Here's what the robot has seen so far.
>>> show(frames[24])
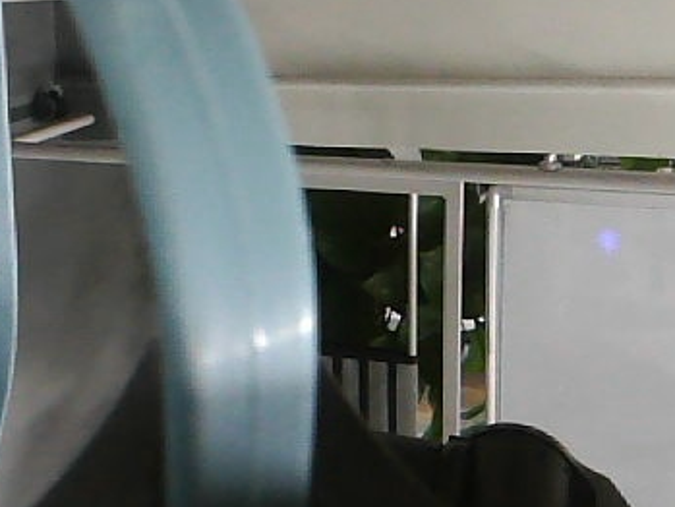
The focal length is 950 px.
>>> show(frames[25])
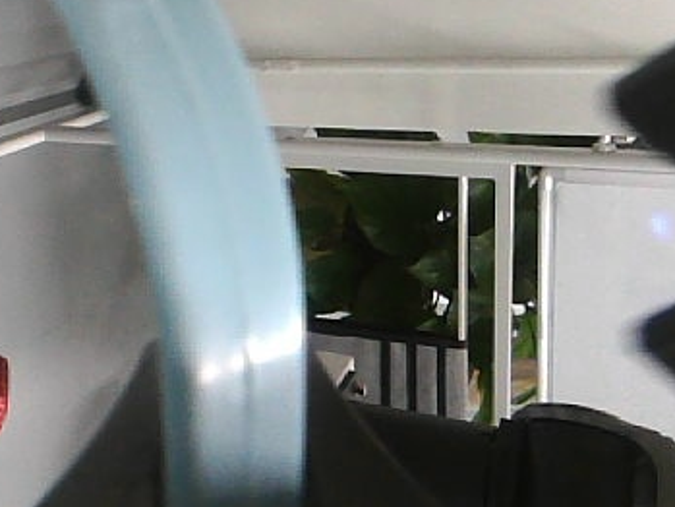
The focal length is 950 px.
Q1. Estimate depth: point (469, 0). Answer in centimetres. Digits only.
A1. 148.2

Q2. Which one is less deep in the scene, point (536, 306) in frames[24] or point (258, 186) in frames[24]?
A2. point (258, 186) in frames[24]

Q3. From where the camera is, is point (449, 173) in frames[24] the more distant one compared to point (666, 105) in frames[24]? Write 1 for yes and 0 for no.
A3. 0

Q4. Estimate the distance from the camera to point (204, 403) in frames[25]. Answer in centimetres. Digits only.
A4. 7.8

